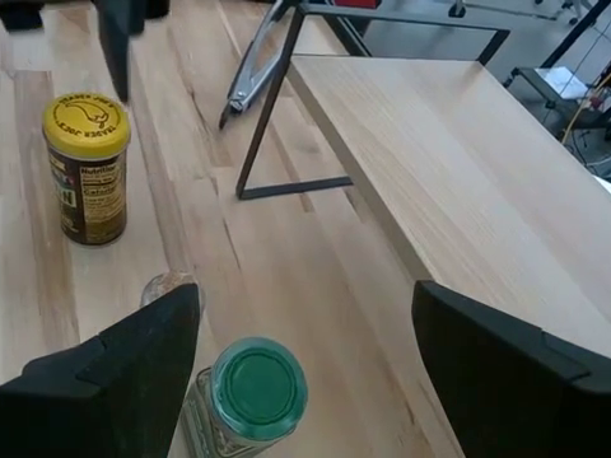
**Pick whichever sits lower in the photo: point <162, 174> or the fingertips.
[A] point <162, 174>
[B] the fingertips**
[B] the fingertips

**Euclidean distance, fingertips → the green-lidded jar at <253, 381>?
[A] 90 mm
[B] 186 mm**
[A] 90 mm

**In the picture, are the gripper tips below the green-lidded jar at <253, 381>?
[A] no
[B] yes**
[A] no

